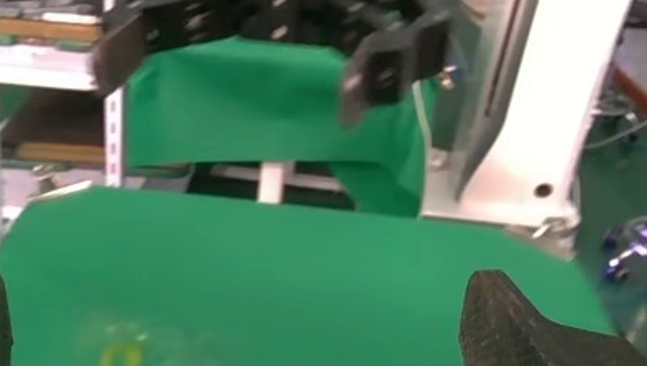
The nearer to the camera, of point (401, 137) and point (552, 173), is point (401, 137).
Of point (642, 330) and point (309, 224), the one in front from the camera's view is point (309, 224).
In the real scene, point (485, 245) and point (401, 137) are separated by 0.67m, point to point.
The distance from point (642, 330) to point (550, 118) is 0.76m.
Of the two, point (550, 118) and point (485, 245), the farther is point (550, 118).
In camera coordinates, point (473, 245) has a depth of 0.85m.
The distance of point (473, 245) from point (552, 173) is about 1.55m.
